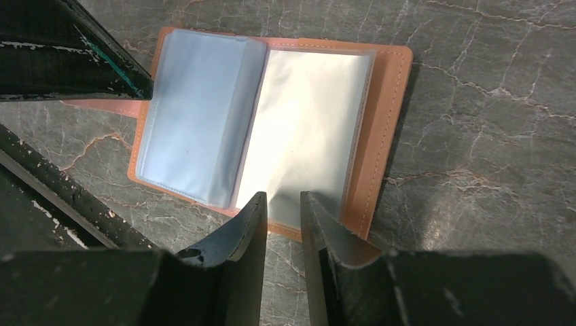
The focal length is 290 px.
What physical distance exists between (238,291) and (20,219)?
10.87 inches

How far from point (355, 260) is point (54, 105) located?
27.2 cm

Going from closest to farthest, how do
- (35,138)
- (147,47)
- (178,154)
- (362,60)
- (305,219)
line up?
(305,219) < (362,60) < (178,154) < (147,47) < (35,138)

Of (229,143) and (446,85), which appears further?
(229,143)

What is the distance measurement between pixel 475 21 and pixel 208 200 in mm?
159

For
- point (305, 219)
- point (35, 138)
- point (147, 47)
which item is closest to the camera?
point (305, 219)

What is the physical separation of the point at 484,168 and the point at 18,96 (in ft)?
0.688

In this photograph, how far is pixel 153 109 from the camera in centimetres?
18.6

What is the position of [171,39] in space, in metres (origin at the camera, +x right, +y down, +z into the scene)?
(-0.071, -0.077, 0.181)

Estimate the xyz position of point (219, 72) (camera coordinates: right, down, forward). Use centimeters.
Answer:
(-3.9, -5.2, 16.7)

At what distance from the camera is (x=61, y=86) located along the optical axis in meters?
0.142

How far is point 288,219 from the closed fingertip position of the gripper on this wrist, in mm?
15

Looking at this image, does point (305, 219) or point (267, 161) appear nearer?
point (305, 219)

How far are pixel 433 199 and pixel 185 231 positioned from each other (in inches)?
5.62

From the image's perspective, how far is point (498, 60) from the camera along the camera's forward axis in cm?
12.8

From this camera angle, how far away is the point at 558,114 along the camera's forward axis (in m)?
0.120

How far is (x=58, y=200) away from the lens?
239 mm

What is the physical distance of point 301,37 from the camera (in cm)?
16.1

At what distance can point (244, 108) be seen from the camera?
0.538 feet

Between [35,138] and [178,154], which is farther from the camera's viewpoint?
[35,138]

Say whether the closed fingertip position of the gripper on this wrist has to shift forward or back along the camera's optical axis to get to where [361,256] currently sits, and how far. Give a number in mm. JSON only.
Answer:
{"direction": "back", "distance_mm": 78}

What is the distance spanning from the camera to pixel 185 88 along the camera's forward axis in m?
0.175

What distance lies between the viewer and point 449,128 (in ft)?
0.439

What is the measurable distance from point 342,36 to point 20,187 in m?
0.286

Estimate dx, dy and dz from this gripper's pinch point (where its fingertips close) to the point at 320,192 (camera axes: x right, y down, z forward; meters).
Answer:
(0.019, -0.002, 0.002)

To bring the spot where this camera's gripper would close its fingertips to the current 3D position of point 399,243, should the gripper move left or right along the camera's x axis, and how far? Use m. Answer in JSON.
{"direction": "right", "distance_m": 0.055}

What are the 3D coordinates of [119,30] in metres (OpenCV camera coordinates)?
(-0.122, -0.098, 0.212)
